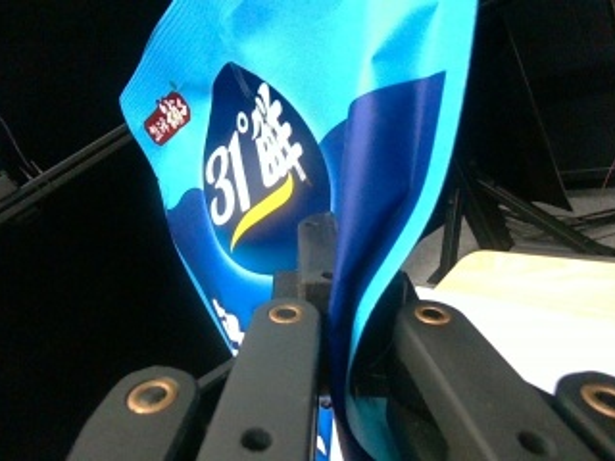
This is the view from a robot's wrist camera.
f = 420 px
Input: How distant is the spot at 27,31 from the spot at 0,208? Give it in inches. Just the number.
Output: 14.2
Input: How distant is the spot at 49,369 from the spot at 606,66? Give it in inches. Just the number.
Output: 62.0
Input: How distant is the spot at 172,300 from the spot at 10,60? Give it in inches. Just the number.
Output: 23.7
